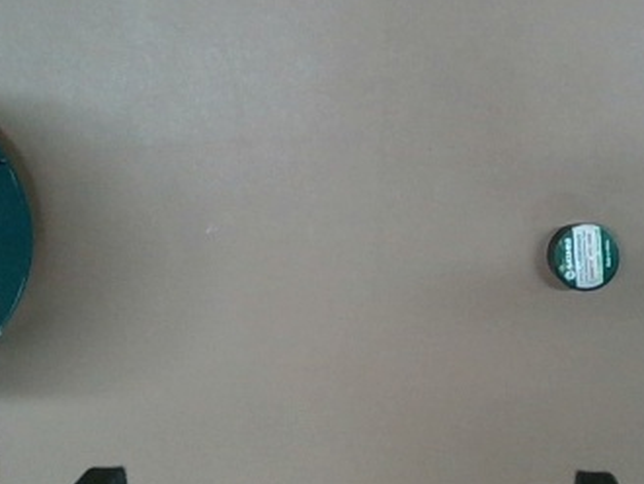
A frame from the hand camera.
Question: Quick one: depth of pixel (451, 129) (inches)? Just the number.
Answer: 23.0

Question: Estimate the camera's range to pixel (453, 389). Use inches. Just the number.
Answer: 24.3

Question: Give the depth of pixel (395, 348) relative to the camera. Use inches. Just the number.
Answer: 24.3

